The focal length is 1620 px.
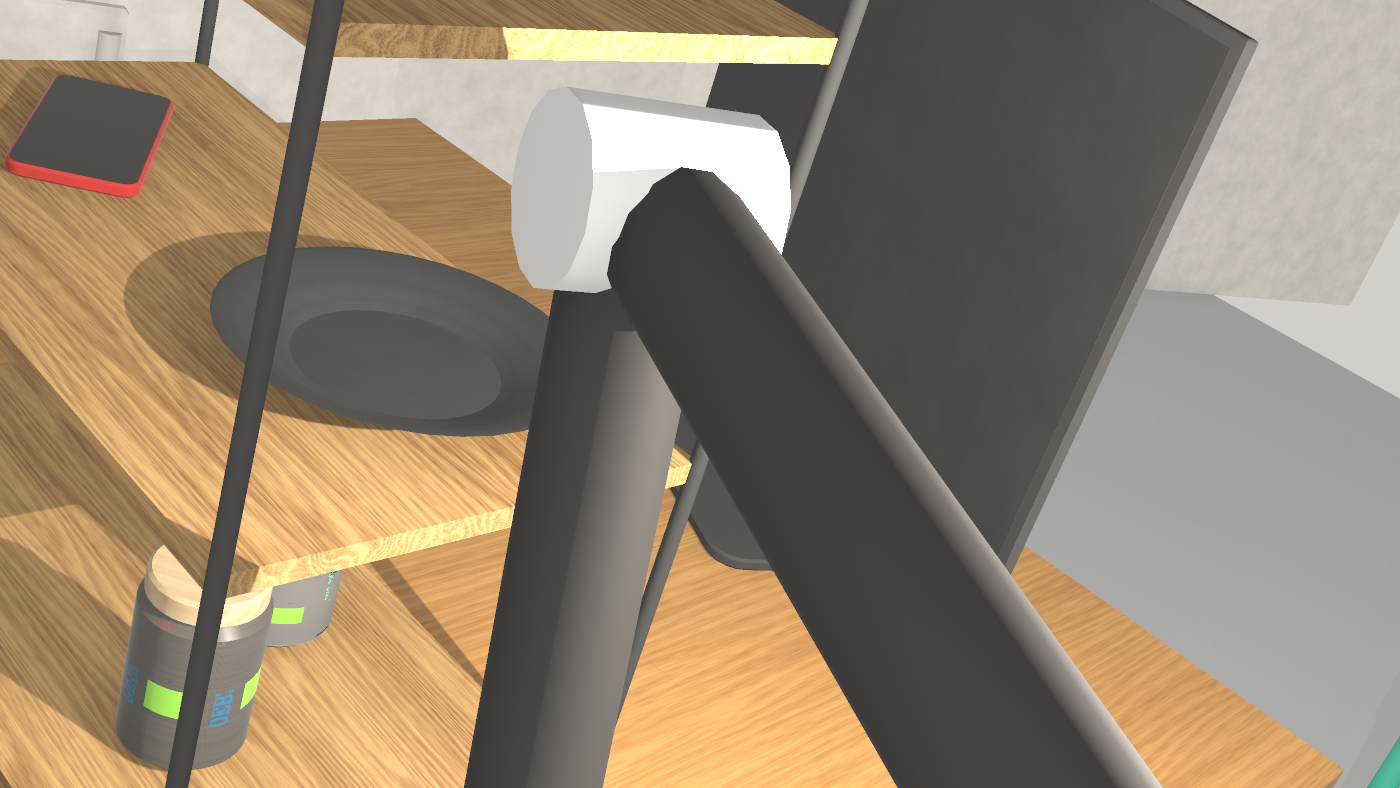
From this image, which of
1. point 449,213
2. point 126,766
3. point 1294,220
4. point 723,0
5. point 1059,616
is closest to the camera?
point 723,0

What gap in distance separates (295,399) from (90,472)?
0.359 m

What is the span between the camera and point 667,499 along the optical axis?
126.5 cm

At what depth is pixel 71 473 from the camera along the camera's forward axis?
3.441 ft

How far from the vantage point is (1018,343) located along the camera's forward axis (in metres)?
1.022

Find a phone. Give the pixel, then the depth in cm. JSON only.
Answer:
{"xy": [91, 137], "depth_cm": 93.2}

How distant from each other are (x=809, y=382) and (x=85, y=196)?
1.939 feet

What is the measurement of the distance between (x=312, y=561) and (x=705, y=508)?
1.990 feet

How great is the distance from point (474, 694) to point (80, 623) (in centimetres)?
23.0

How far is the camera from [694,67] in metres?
3.866

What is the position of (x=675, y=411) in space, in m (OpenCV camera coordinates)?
(-0.008, 0.006, 0.546)

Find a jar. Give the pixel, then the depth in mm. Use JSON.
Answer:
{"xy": [168, 661], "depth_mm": 813}

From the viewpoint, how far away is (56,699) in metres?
0.871

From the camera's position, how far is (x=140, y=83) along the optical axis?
3.430 ft

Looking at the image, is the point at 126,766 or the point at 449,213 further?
the point at 449,213

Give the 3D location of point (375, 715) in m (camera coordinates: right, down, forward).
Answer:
(-0.188, 0.186, 0.934)

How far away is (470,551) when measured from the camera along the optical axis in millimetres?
1126

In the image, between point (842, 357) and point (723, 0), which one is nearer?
point (842, 357)

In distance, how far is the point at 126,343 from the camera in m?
0.765
